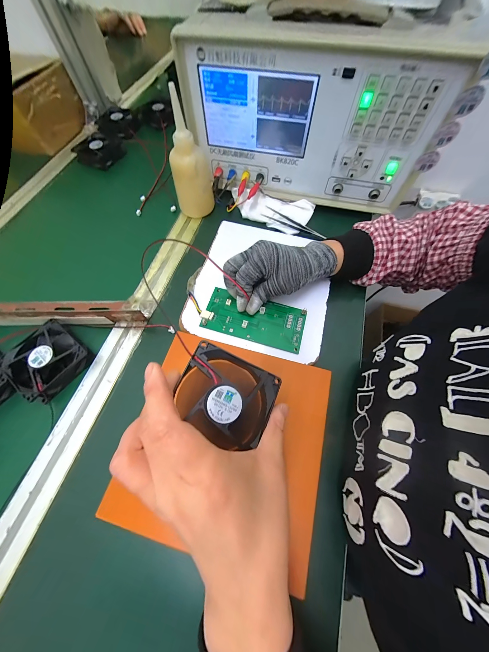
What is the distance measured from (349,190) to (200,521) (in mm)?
459

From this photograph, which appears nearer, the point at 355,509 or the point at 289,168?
the point at 355,509

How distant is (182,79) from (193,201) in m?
0.144

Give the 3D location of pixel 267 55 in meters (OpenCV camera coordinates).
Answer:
(0.028, -0.318, 0.262)

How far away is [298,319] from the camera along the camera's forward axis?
0.304 metres

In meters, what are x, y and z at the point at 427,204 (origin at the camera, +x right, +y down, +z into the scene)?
(0.394, -0.261, 0.479)

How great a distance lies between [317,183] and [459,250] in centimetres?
26.0

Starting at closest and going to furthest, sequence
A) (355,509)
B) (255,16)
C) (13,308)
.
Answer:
(355,509) < (255,16) < (13,308)

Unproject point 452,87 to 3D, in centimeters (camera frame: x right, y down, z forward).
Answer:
(23.1, -26.4, 24.7)

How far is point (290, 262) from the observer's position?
0.265 m

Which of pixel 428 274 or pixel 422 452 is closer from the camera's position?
pixel 422 452

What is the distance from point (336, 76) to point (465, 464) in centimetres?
40.6

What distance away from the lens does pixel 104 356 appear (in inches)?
11.89

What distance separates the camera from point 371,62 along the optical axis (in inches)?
9.76

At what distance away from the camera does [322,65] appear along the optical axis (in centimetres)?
25.5

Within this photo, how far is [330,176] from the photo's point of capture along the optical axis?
14.15 inches

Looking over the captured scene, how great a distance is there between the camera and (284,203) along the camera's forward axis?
15.80 inches

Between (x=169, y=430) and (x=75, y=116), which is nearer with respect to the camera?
(x=169, y=430)

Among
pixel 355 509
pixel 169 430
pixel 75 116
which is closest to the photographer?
pixel 169 430

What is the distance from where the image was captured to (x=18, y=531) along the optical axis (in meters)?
0.221

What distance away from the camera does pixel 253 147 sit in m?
0.353

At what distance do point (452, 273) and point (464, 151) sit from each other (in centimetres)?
30.0

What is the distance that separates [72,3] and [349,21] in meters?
0.530
